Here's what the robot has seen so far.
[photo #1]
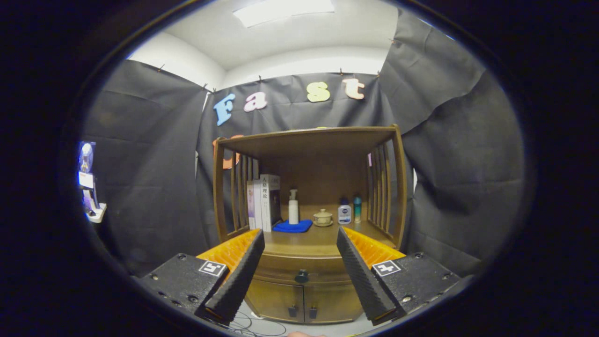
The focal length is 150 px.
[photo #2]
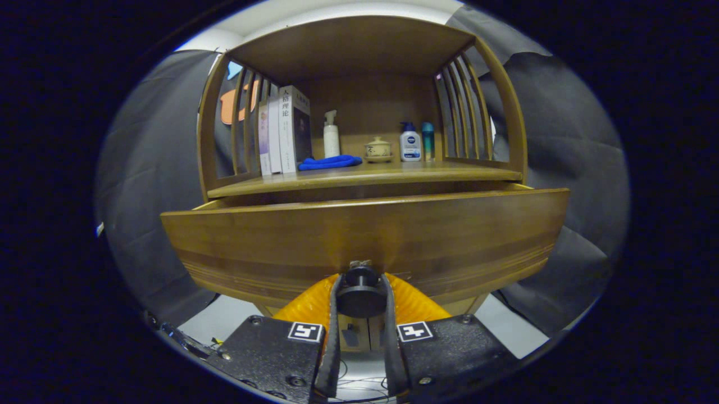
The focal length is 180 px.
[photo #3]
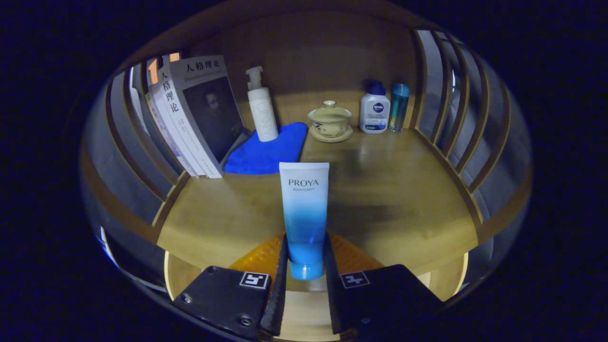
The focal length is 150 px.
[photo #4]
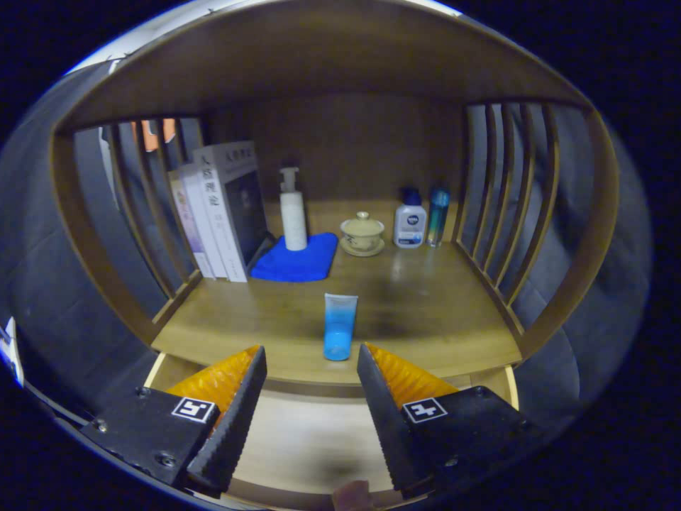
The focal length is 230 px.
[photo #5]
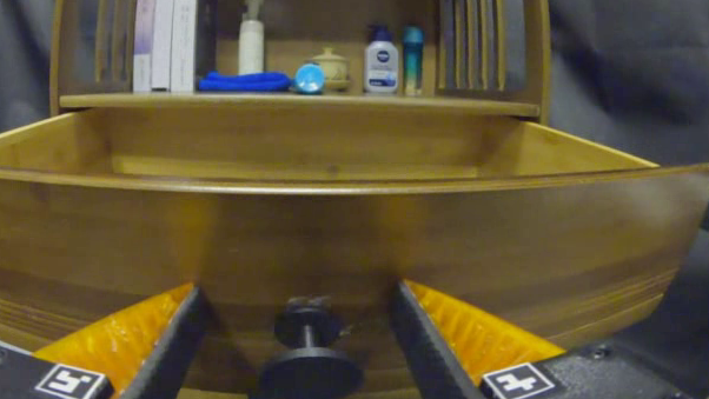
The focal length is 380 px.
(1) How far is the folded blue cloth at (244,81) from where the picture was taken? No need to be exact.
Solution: about 524 millimetres
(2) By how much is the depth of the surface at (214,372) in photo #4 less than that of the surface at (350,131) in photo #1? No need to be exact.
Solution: 292 millimetres
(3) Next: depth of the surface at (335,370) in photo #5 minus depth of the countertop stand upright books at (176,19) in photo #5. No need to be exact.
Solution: about -345 millimetres
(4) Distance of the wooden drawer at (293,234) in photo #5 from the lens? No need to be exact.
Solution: about 135 millimetres
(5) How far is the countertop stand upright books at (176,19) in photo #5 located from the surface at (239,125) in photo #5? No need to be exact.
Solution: about 244 millimetres
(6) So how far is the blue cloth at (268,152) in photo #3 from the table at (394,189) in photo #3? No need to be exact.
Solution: about 213 millimetres
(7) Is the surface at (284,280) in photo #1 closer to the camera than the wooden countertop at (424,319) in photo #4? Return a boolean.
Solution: false
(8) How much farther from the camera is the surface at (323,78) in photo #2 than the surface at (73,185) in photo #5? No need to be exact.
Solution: 340 millimetres
